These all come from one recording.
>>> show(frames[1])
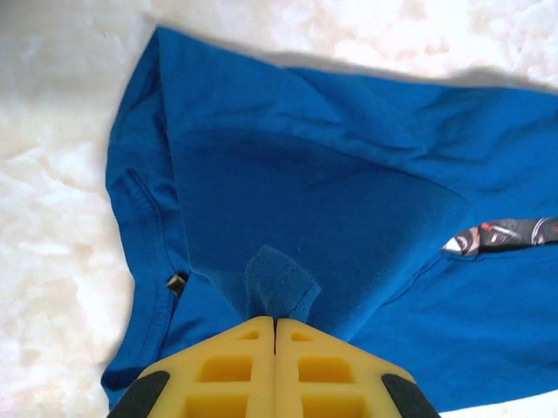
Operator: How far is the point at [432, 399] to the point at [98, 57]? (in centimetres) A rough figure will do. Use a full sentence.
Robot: distance from the point at [432, 399] to the point at [98, 57] is roughly 34 cm
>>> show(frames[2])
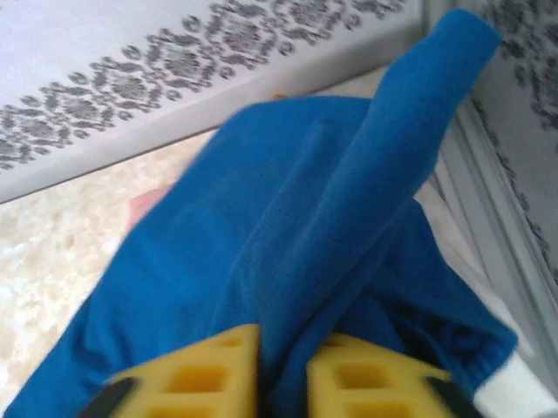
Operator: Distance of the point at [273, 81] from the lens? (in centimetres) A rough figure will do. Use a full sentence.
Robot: The point at [273, 81] appears at a camera distance of 33 cm.
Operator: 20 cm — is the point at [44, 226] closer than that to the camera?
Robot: No
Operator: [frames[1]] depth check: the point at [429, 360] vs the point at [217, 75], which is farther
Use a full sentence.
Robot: Depth comparison of the point at [429, 360] and the point at [217, 75]: the farther is the point at [429, 360].
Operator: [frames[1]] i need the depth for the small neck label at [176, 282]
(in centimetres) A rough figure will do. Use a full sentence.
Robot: From where the picture was taken, the small neck label at [176, 282] is about 22 cm away.
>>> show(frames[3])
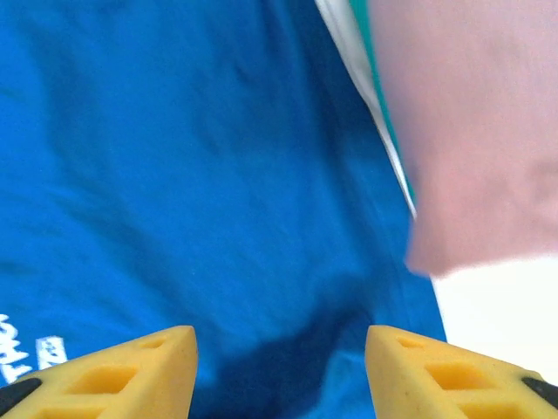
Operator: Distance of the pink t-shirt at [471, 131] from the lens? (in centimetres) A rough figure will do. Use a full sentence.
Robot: In this image, the depth of the pink t-shirt at [471, 131] is roughly 11 cm.
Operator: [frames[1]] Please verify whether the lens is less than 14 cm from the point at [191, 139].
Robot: No
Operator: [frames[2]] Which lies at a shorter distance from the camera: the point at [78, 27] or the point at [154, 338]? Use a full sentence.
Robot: Out of the point at [78, 27] and the point at [154, 338], closest to the camera is the point at [154, 338].
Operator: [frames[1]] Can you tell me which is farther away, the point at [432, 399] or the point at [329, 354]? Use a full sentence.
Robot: When the point at [432, 399] and the point at [329, 354] are compared by camera distance, the farther is the point at [432, 399].
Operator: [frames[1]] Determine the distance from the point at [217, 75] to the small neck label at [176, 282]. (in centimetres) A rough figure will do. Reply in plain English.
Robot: Straight-line distance, the point at [217, 75] to the small neck label at [176, 282]: 13 cm.
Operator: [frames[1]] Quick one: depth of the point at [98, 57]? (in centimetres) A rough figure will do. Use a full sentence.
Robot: Relative to the camera, the point at [98, 57] sits at a depth of 21 cm.
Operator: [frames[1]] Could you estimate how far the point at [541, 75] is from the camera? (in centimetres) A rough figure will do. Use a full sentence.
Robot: Relative to the camera, the point at [541, 75] sits at a depth of 26 cm.
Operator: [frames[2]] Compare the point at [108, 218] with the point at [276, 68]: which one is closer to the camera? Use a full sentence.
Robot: Out of the point at [108, 218] and the point at [276, 68], closest to the camera is the point at [276, 68].
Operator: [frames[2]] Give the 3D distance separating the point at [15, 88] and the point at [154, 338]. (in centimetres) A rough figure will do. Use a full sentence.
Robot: As the crow flies, the point at [15, 88] to the point at [154, 338] is 27 cm.
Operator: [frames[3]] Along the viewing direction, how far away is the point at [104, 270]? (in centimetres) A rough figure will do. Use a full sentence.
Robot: The z-distance from the camera to the point at [104, 270] is 19 cm.
